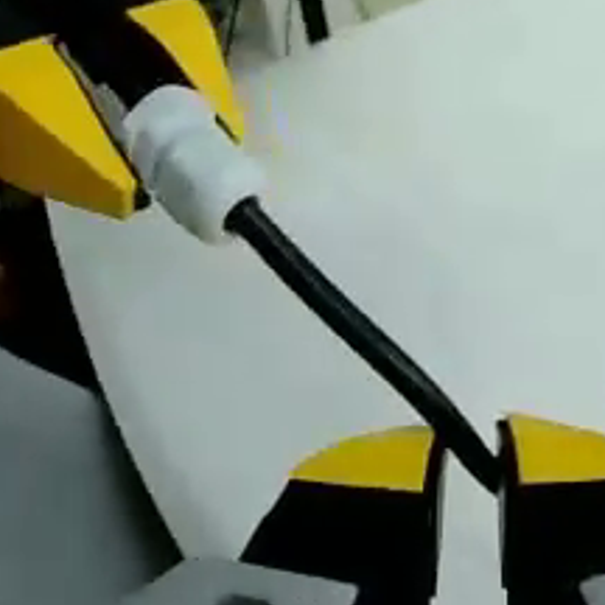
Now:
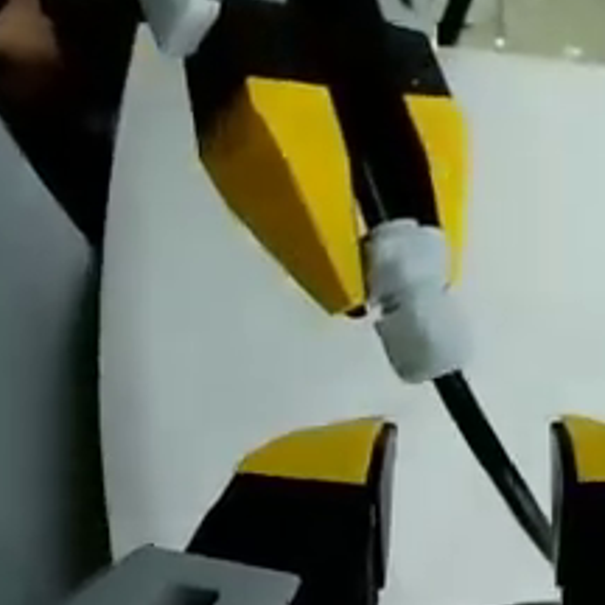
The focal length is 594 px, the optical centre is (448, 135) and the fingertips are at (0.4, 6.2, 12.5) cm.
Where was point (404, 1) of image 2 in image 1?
out of view
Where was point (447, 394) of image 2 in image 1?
[253, 237]
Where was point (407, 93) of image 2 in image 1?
[130, 9]
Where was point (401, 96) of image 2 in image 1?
[125, 13]
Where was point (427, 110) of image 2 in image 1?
[152, 11]
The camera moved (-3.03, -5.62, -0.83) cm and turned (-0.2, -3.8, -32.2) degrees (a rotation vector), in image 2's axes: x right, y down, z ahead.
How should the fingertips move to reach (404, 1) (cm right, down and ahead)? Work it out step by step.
Match in image 1: out of view, so can't triangulate
Depth by eye ≈ 16.8 cm
Right of the camera = (x - centre x) × depth / focal length = (404 - 448) × 16.8 / 594 = -1.2 cm
Down from the camera = (y - centre y) × depth / focal length = (1 - 135) × 16.8 / 594 = -3.8 cm
Offset = (right, down, depth) - fingertips = (-1.2, -3.8, 16.8) - (0.4, 6.2, 12.5) = (-1.6, -10.0, 4.3) cm
Between the fingers? no
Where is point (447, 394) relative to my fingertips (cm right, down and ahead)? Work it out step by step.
Match in image 1: (253, 237)
Lens distortion: large, but it has little effect on this depth
Corrected for the turn = (253, 237) rotated by (0.2, 3.8, 32.2) degrees = (271, 126)
Disparity in y = 126 - 394 = -268 px
Pixels from centre = 126 - 135 = -9 px
Depth = (focal length × move down - pixels from centre × move ahead) / disparity = (594 × (-5.62) - (-9) × (-0.83)) / (-268) = (-3338.28 - 7.47) / (-268) = -3345.75 / (-268) = 12.5 cm
Right of the camera ≈ 0.0 cm
Down from the camera ≈ 5.8 cm
Offset = (right, down, depth) - fingertips = (0.0, 5.8, 12.5) - (0.4, 6.2, 12.5) = (-0.4, -0.4, 0.0) cm
Between the fingers? yes
